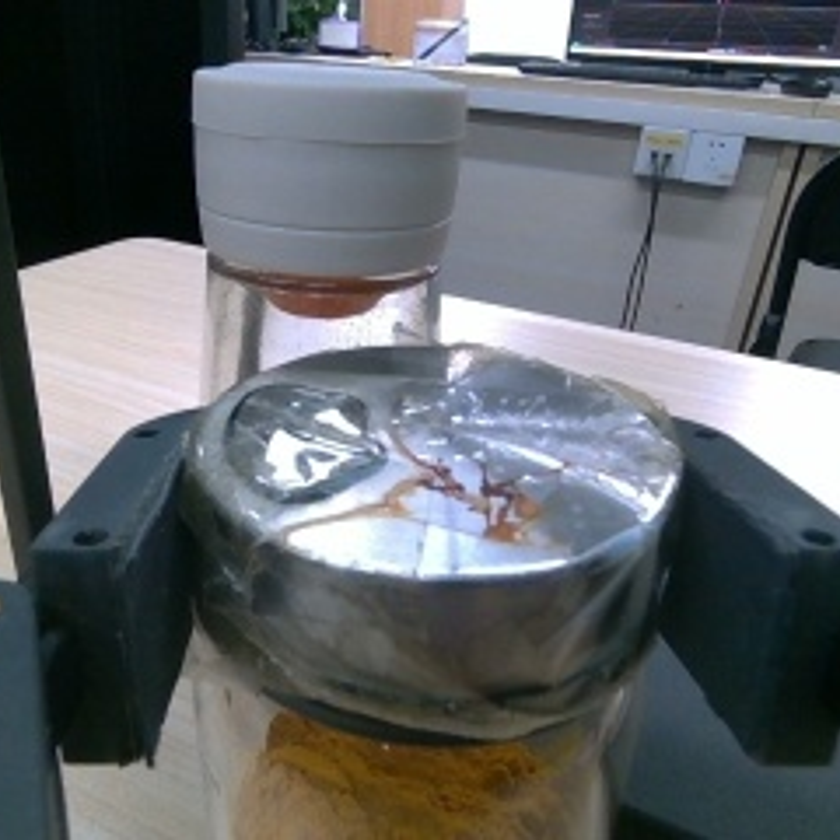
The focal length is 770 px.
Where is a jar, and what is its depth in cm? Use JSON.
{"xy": [323, 141], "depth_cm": 13.3}
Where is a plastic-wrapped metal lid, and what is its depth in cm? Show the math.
Position in the image: (432, 484)
Opposite edges: (185, 487), (659, 578)
Size in pixels = sqrt((659 - 185)^2 + (578 - 487)^2) = 483 px
True size: about 4.8 cm
Distance = focal length * true size / size in pixels = 770 * 4.8 / 483 = 7.7 cm
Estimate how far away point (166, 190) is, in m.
1.442
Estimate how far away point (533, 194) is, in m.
1.491
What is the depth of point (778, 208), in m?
1.310
